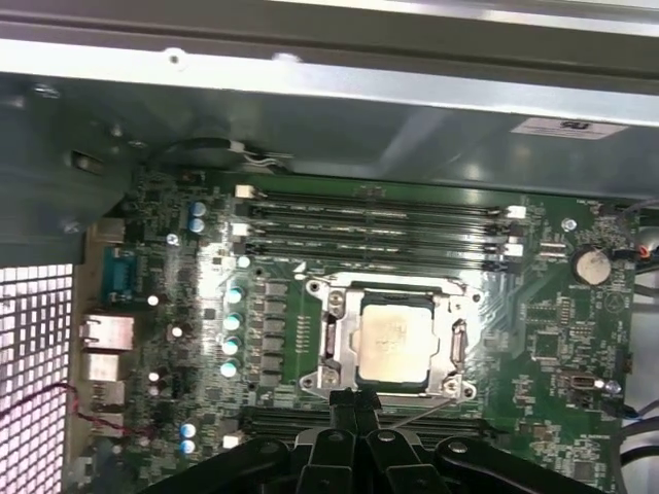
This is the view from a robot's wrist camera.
What gripper opening do I need for the coin battery? Answer in millimeters.
23
distance camera the green motherboard
Answer in millimeters.
242
